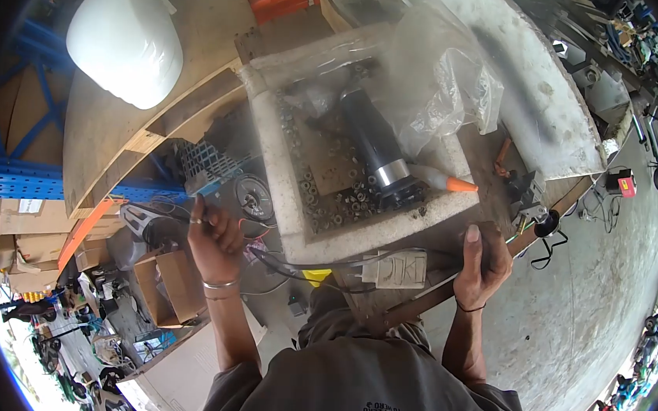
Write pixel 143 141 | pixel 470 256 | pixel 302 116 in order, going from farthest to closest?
pixel 143 141 → pixel 302 116 → pixel 470 256

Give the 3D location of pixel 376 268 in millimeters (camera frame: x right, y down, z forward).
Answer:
(57, 77, 284)

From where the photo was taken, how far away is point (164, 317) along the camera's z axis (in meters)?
1.290

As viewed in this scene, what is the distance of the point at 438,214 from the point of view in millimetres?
215

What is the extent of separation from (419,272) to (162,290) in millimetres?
1673

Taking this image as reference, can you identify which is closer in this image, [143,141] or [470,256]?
[470,256]

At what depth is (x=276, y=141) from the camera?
22.7 cm

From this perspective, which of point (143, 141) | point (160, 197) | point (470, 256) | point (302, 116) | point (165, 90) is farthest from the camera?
point (160, 197)

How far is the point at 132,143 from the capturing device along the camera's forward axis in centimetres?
43.4

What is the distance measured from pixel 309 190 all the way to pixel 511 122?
317mm

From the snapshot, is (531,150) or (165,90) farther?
(165,90)

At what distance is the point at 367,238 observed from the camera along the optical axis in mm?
218

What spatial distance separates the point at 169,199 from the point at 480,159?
5.030ft

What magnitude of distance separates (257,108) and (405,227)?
19.1cm

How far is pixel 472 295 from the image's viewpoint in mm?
238

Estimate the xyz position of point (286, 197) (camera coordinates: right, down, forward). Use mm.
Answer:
(-39, -8, 224)

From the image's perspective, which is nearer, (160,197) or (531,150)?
(531,150)

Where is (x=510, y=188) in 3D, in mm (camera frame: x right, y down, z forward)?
(254, -24, 266)

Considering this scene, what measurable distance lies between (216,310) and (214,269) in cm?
7.2

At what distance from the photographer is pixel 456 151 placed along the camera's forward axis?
0.706 ft

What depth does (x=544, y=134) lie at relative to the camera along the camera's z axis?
0.212 metres

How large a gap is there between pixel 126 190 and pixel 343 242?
122.9 centimetres

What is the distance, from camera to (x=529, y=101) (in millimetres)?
211
